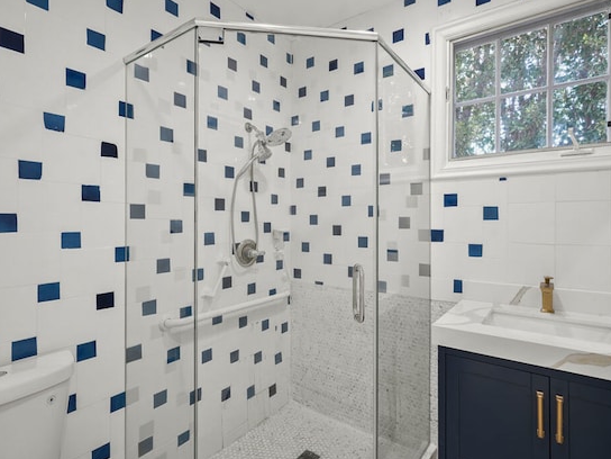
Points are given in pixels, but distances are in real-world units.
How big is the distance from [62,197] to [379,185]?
1220 mm

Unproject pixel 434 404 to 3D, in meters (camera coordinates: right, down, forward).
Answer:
(0.71, 0.96, 1.80)

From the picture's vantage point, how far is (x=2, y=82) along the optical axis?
115 centimetres

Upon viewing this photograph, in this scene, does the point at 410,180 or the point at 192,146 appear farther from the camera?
the point at 410,180

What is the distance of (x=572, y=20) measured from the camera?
150 centimetres

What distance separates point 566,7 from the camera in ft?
4.83

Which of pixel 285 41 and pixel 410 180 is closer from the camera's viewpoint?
pixel 285 41

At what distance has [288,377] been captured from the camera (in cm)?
147

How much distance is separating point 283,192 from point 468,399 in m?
1.11

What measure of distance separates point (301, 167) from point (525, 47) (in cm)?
132

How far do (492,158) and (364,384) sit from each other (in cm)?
126

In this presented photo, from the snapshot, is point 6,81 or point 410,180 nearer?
point 6,81

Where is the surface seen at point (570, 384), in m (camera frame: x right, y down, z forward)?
(0.90, 0.52, 1.10)

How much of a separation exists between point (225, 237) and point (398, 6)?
5.52ft

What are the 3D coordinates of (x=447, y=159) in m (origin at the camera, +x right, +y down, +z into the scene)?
(0.78, -0.38, 1.77)

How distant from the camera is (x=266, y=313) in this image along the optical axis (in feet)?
4.69

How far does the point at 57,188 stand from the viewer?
1.29 m

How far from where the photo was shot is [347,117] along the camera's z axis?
1325 millimetres

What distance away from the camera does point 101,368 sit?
4.66ft

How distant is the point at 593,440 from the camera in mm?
1063

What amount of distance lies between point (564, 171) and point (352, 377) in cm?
132
